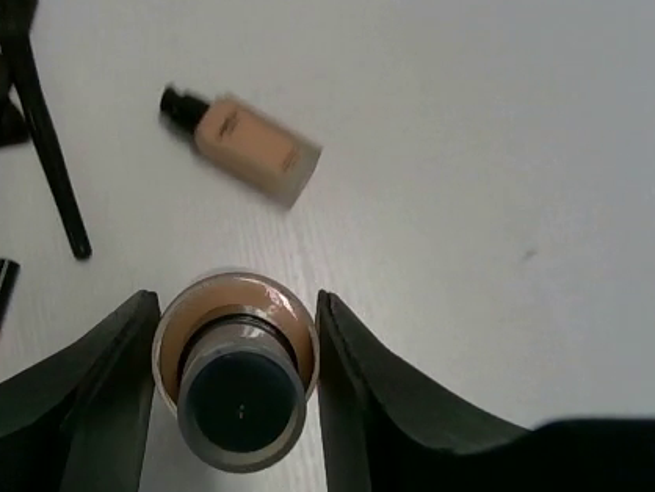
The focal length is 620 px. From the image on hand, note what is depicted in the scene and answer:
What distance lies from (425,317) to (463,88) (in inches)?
6.08

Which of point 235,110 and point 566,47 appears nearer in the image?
point 235,110

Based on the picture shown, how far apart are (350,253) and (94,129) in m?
0.173

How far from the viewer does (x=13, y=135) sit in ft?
1.154

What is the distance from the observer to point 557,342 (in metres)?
0.375

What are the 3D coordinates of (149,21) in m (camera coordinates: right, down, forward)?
(-0.116, -0.147, 0.388)

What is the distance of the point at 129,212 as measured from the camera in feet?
1.161

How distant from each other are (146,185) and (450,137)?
0.634 ft

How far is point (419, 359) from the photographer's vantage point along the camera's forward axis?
0.359m

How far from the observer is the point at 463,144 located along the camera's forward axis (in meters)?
0.399

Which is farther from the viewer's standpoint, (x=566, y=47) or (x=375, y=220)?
(x=566, y=47)

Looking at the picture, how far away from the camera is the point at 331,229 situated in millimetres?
371

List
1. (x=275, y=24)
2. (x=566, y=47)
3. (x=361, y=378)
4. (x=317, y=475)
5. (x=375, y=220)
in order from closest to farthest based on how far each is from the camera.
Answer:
(x=361, y=378) → (x=317, y=475) → (x=375, y=220) → (x=275, y=24) → (x=566, y=47)

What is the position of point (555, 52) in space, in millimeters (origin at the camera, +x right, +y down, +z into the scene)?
(153, -131, 429)

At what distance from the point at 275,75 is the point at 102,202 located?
0.135 m

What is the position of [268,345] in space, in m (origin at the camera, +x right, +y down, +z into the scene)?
(-0.011, 0.019, 0.118)

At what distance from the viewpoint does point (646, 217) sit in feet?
1.333

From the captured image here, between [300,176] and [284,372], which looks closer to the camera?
[284,372]

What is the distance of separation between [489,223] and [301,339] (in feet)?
0.911

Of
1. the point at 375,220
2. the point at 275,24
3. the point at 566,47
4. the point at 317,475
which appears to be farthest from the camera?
the point at 566,47

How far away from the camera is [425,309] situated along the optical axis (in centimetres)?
36.7

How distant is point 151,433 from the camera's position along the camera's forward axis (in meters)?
0.324

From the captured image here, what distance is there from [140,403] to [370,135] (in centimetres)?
29.3
